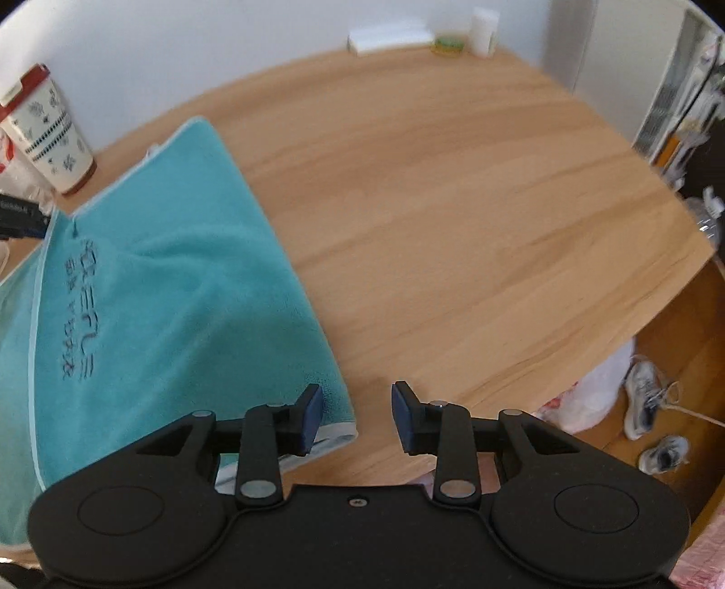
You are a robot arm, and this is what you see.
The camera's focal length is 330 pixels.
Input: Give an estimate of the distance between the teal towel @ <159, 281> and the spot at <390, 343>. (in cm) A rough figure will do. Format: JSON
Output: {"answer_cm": 18}
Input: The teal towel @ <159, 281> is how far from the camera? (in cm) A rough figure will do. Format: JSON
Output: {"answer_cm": 23}
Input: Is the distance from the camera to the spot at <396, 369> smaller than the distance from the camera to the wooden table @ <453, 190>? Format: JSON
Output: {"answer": true}
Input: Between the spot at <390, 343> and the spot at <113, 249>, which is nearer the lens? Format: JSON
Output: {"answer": "spot at <390, 343>"}
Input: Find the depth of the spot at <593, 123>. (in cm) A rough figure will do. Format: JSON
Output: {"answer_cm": 29}
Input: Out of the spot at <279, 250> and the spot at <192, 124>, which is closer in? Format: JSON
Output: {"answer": "spot at <279, 250>"}
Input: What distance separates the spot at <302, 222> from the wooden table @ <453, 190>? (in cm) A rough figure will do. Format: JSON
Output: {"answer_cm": 12}
